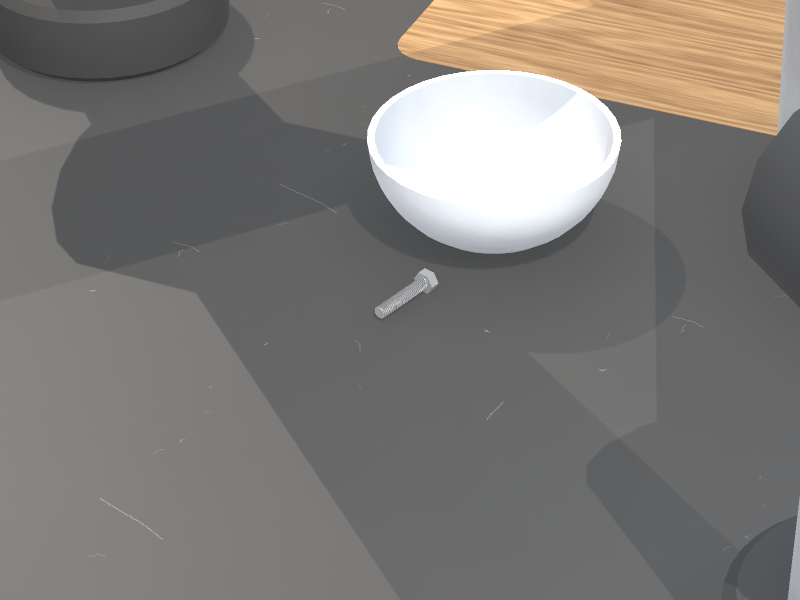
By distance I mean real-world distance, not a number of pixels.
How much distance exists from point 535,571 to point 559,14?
36.4 centimetres

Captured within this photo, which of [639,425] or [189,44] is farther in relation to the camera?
[189,44]

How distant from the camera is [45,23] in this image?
0.955m

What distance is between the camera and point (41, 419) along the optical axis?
0.787 m

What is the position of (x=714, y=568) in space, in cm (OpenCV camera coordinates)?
(10.1, 8.6, 72.0)

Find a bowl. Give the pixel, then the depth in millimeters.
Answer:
(493,157), 901 millimeters

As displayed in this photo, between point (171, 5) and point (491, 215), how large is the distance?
0.214 m

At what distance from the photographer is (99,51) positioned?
959 millimetres

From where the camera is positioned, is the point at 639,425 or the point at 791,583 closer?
the point at 791,583

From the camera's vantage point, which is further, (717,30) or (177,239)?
(717,30)

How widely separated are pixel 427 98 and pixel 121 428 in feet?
0.651

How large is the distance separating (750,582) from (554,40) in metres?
0.386

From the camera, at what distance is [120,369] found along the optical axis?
809 millimetres

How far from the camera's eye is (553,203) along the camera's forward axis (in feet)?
2.702

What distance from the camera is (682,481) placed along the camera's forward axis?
29.70 inches

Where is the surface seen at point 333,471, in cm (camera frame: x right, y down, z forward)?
(-2.3, 5.8, 76.2)

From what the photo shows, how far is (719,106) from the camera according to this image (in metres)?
0.946

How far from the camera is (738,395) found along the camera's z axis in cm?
79.1
